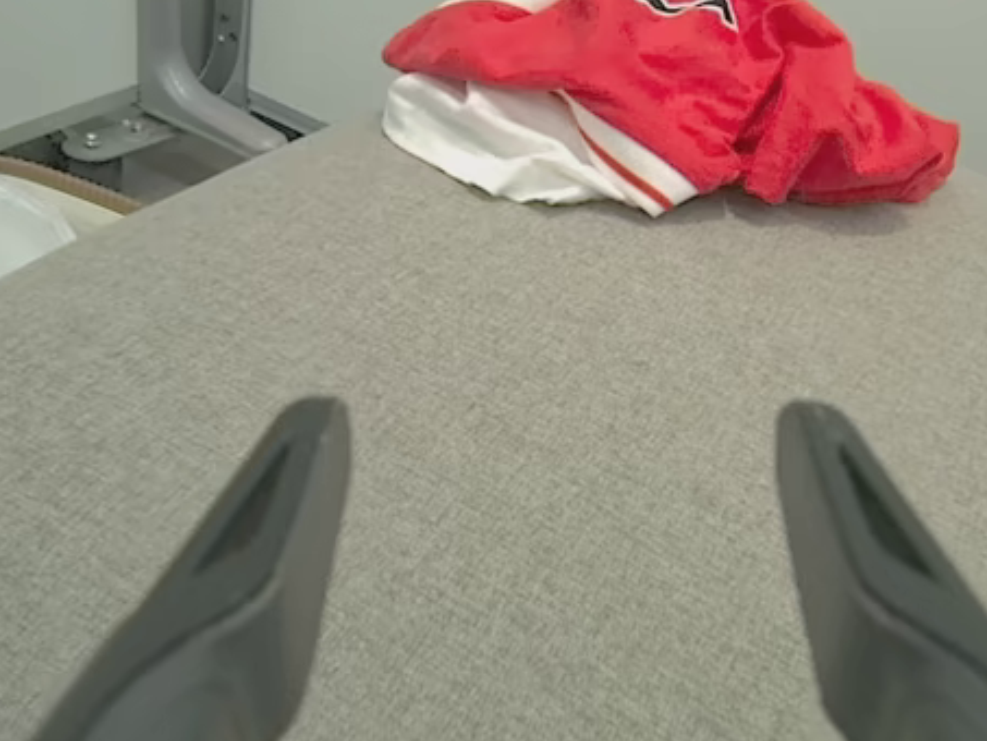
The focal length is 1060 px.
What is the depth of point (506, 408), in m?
0.29
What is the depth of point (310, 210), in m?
0.36
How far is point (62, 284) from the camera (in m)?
0.31
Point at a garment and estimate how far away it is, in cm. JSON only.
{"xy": [630, 88], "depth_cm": 38.1}
